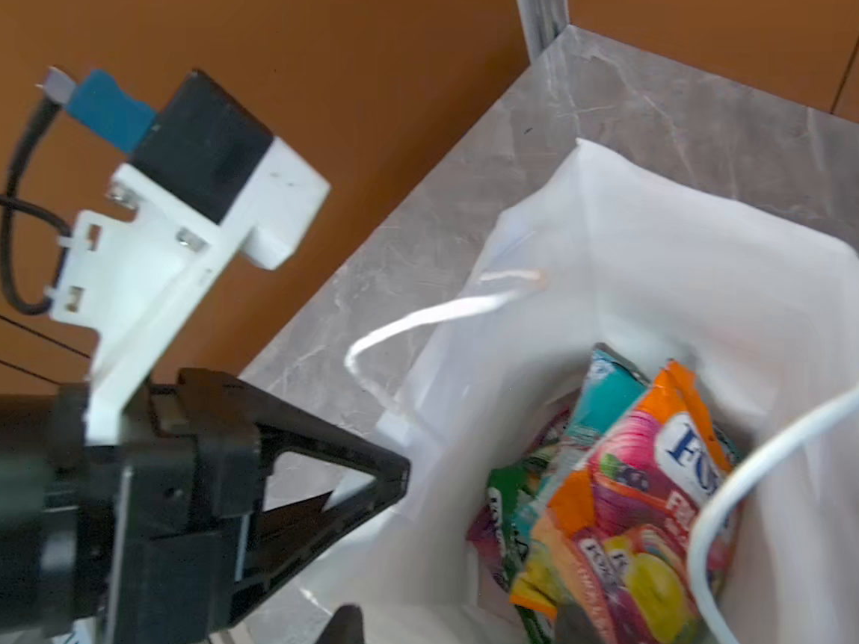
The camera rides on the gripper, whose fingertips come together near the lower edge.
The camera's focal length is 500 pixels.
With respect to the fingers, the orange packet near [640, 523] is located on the right.
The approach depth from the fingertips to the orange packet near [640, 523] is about 6.0 inches.
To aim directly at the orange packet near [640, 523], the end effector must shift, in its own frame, down.
